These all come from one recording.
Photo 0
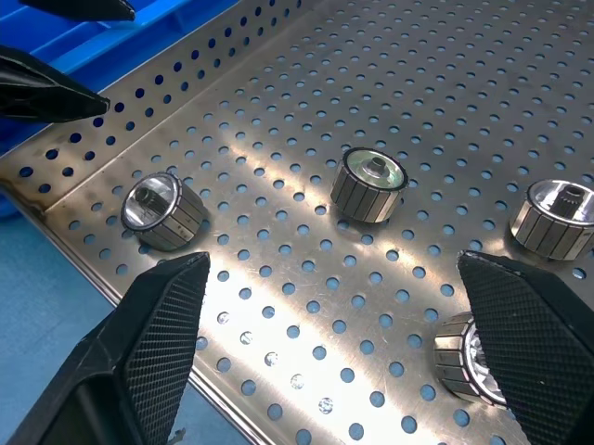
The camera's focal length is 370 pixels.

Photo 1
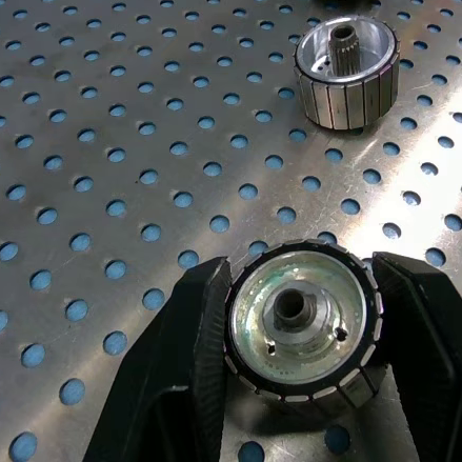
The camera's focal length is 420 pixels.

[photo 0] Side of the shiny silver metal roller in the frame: left.
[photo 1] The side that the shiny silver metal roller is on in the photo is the right.
